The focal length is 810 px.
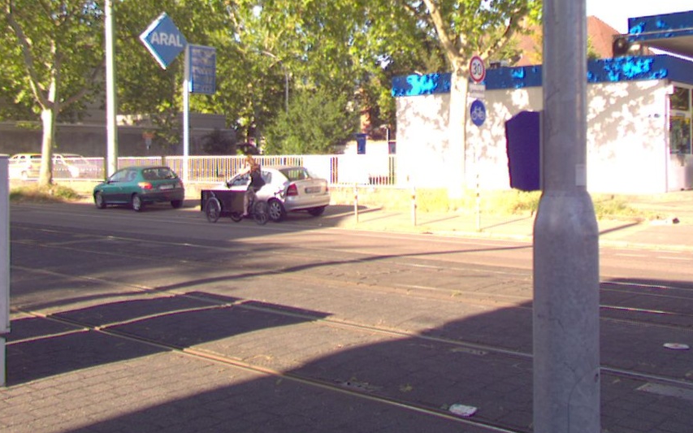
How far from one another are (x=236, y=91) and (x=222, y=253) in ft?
162

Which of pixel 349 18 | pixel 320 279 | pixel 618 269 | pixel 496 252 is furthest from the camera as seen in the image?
pixel 349 18

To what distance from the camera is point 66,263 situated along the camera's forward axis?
11.0 metres

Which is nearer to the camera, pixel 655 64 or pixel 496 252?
pixel 496 252

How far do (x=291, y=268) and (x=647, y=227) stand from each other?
968cm

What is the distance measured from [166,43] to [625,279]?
24.4 meters

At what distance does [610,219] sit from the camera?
18.2 meters

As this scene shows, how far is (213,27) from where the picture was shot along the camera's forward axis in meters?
32.2

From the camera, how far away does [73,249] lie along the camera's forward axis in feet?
42.9

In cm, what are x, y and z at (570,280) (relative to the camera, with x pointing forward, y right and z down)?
(925, 253, 70)

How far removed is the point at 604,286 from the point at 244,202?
502 inches

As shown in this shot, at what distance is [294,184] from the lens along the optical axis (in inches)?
829

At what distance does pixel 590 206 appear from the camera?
1919 cm

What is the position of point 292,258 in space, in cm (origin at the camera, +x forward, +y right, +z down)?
(1157, -76, 57)

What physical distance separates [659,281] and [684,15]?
1523 cm

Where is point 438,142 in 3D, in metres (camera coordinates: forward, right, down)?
(27.71, 3.15, -2.49)

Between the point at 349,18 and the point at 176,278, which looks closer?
the point at 176,278

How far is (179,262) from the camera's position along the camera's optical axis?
36.6ft

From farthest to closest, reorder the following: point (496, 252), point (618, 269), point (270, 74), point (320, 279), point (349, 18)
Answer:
1. point (270, 74)
2. point (349, 18)
3. point (496, 252)
4. point (618, 269)
5. point (320, 279)

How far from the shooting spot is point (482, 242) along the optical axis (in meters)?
15.8

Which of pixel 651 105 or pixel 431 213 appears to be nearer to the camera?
pixel 431 213

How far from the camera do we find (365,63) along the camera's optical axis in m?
65.4

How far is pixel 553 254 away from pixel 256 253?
471 cm
